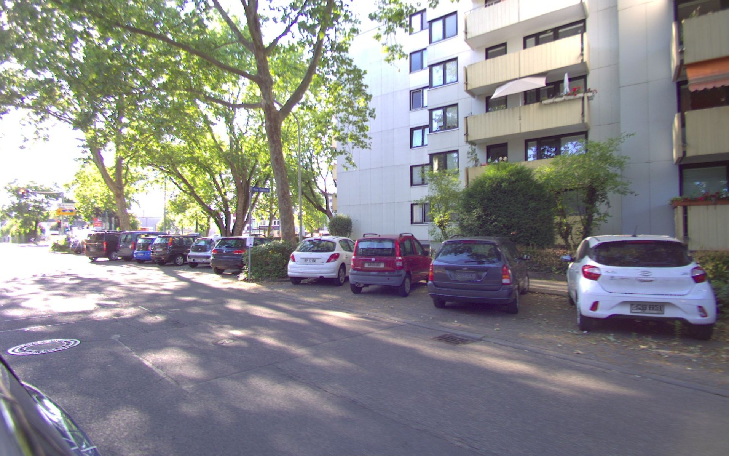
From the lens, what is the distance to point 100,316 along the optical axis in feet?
25.2

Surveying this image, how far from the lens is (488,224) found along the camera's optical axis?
13.5 meters

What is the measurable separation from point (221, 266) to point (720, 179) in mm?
17348

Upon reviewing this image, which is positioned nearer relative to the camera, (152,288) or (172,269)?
(152,288)

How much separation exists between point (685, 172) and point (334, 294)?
486 inches

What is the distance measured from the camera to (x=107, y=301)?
9.75 metres

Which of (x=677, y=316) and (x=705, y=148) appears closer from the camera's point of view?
(x=677, y=316)

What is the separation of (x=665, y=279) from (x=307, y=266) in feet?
27.0

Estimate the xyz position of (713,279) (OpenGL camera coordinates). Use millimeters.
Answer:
(4767, -675, -5260)

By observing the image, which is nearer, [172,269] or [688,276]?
[688,276]

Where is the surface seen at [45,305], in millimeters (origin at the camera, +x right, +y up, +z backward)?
(-7679, -1810, -9038)

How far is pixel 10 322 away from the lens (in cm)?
702

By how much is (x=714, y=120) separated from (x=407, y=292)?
1027 cm

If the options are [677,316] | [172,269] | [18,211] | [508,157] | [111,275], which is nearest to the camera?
[677,316]

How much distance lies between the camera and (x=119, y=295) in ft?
35.7

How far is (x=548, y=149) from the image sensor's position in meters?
22.0

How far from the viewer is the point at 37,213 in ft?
207

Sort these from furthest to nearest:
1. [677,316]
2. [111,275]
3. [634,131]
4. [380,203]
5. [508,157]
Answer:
[380,203], [508,157], [111,275], [634,131], [677,316]

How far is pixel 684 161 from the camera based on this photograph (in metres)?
11.5

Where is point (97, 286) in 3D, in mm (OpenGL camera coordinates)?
(-9210, -1965, -12989)

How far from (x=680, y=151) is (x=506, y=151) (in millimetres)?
10637

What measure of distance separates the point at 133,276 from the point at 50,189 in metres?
70.9

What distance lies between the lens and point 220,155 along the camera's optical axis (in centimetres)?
3967
